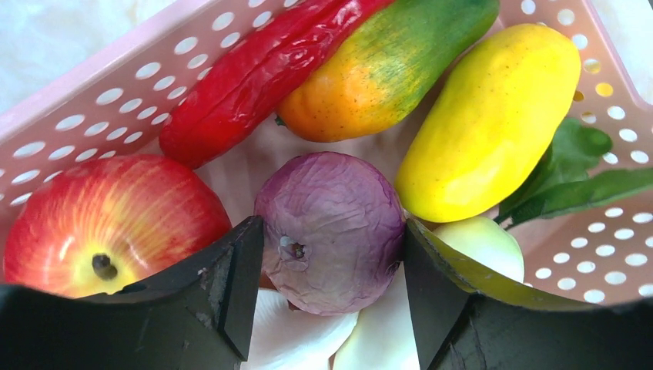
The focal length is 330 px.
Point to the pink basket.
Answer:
(100,92)

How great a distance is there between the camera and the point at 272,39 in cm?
13.5

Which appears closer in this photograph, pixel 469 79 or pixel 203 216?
pixel 203 216

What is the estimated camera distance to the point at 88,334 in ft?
0.153

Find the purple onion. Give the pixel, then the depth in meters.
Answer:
(331, 227), 0.120 meters

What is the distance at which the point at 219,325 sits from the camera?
0.294ft

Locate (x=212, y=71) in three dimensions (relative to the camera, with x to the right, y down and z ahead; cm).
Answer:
(-5.1, -4.8, 14.0)

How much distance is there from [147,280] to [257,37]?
0.102m

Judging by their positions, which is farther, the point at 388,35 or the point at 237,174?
the point at 237,174

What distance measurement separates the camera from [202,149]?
0.505ft

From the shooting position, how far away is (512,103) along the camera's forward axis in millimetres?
150

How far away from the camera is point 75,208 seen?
10.9cm

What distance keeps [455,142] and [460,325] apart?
0.098m

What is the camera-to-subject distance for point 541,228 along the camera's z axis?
8.57 inches

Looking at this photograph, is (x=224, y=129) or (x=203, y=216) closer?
(x=203, y=216)

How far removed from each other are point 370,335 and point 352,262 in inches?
2.38

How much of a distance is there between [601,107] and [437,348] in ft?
0.573

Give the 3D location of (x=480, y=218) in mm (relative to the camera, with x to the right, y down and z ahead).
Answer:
(76, 17, 171)

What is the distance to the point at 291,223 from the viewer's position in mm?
122
